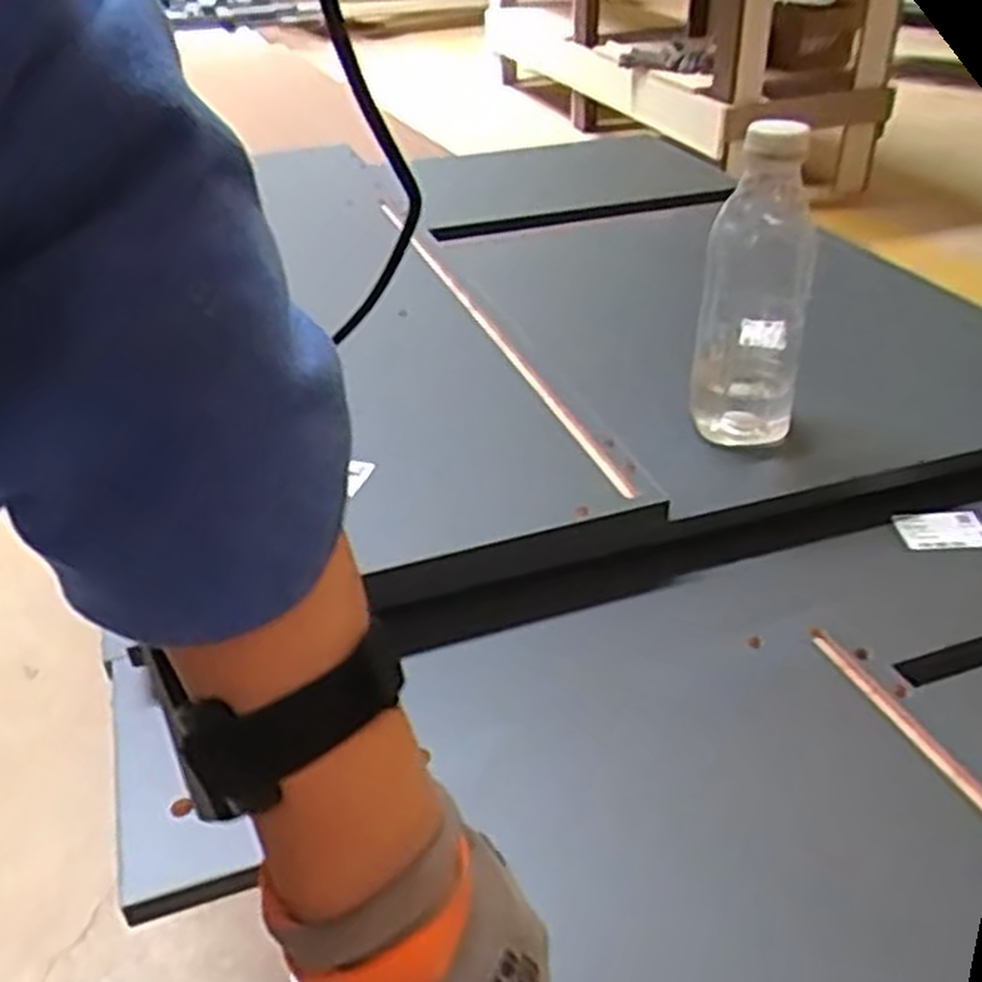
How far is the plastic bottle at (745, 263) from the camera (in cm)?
70.8
